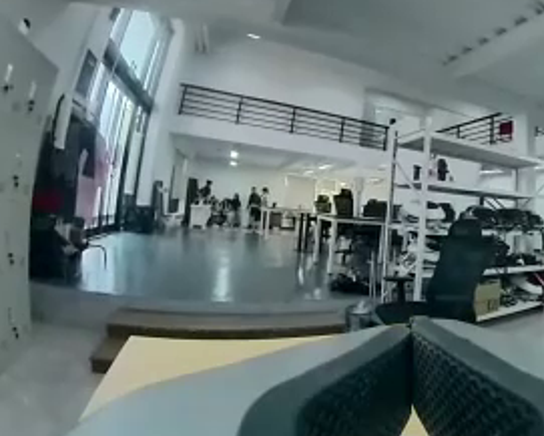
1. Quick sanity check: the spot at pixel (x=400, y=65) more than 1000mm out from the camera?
yep
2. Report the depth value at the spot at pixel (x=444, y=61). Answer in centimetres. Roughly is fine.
251cm
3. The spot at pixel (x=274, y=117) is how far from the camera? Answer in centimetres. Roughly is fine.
448cm
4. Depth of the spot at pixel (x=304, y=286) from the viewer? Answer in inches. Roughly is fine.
123in
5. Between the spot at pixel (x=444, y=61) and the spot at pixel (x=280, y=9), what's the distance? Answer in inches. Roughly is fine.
70in
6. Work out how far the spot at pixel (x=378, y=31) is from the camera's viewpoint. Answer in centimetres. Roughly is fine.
234cm
